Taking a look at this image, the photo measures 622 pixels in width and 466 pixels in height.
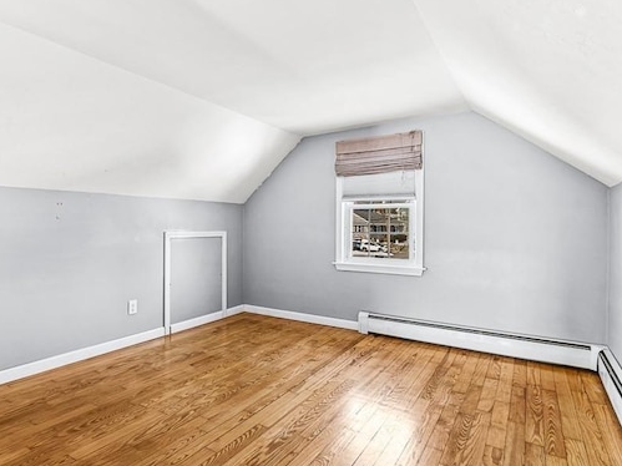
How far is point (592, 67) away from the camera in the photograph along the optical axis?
1.26 meters

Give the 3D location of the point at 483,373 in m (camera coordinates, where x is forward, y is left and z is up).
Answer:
(3.09, -1.35, -1.11)

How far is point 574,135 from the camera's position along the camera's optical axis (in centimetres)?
228

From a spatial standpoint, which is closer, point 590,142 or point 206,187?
point 590,142

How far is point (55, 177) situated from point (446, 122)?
349 cm

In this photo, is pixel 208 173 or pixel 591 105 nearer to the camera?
pixel 591 105

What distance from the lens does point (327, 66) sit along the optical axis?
251 centimetres

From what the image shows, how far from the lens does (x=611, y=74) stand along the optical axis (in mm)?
1215

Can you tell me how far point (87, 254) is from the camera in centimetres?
329

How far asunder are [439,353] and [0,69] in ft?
12.4

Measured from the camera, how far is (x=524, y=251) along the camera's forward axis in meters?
3.44

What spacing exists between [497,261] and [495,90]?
1684 mm

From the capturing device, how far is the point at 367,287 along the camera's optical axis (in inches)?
166

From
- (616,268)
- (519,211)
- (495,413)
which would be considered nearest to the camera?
(495,413)

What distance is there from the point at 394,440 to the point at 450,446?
11.4 inches

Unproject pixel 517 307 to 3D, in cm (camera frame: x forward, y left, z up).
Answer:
(347, -183, -65)

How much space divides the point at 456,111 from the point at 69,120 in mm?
3235

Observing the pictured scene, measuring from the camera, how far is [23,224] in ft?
9.33

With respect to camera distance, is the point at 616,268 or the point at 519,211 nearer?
the point at 616,268

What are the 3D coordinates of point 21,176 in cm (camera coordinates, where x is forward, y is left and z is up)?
(273, 215, 42)

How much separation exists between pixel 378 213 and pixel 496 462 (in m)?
2.66

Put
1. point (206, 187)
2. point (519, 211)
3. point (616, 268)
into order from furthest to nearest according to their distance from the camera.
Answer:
point (206, 187), point (519, 211), point (616, 268)

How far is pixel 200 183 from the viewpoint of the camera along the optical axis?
13.5 feet
